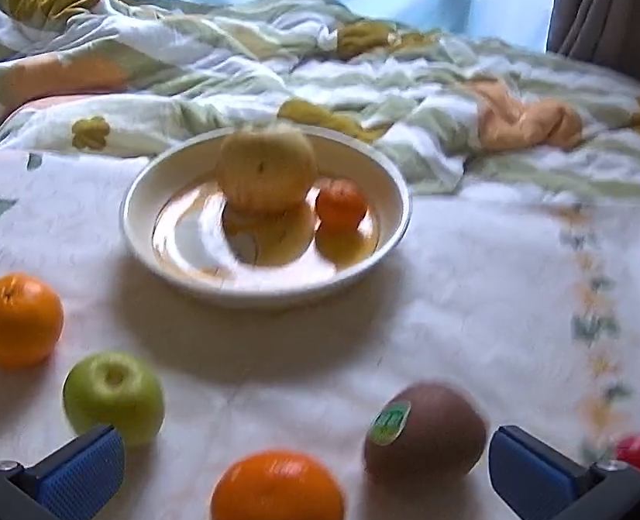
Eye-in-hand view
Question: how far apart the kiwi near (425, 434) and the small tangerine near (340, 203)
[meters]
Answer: 0.181

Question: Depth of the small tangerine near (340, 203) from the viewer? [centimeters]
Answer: 37.8

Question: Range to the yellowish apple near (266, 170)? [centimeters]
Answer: 37.3

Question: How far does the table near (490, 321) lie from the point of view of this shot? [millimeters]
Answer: 340

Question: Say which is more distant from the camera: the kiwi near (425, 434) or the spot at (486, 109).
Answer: spot at (486, 109)

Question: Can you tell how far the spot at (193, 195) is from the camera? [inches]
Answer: 16.5

